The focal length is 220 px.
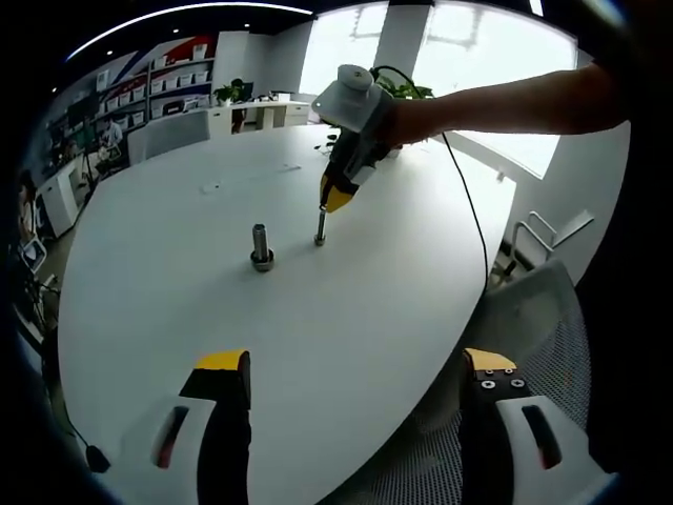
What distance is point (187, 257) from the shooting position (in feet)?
0.957

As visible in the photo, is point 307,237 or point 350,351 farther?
point 307,237

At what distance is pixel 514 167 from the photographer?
1.791 metres

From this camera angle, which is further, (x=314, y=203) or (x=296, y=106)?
(x=296, y=106)

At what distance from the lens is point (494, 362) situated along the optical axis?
83 millimetres

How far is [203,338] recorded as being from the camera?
20.9 centimetres

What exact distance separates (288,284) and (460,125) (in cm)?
31.4

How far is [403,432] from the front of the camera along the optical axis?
0.174 m

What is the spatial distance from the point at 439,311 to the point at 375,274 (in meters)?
0.113

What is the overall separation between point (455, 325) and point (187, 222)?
50.9 cm

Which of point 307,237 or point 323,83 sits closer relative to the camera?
point 307,237

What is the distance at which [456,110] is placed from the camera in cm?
20.8

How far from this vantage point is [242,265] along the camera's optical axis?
11.95 inches

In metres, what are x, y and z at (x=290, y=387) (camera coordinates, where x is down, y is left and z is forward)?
(0.134, 0.060, 0.196)

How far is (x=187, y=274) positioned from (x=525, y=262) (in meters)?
1.643

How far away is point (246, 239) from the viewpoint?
1.143 ft

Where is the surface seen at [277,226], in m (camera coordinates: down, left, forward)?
(-0.056, 0.130, 0.387)

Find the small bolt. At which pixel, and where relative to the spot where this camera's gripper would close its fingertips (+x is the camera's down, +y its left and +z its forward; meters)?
(321, 227), offset (-0.106, 0.047, 0.233)
